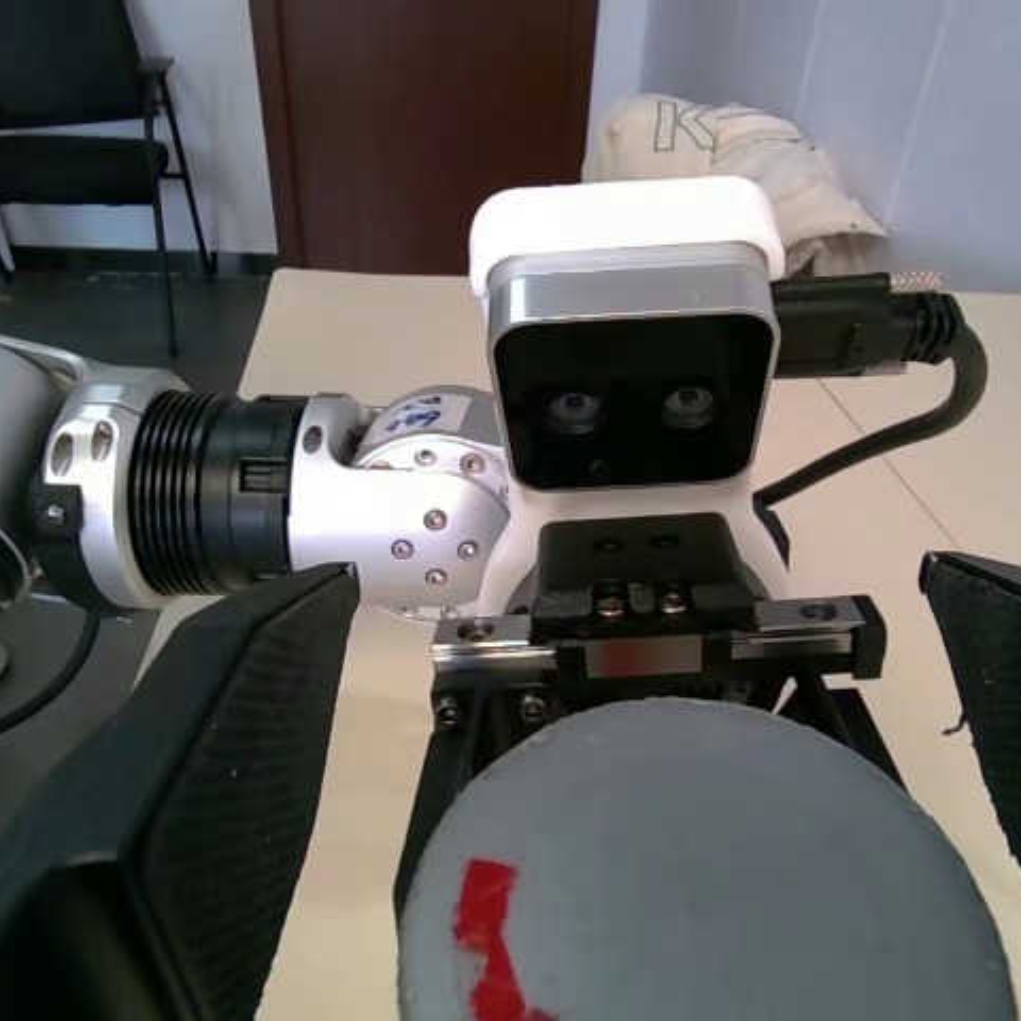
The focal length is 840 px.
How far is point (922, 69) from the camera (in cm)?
101.3
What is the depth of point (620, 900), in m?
0.067
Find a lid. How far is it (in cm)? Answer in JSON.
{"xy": [705, 877], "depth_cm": 6.8}
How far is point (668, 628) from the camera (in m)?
0.126
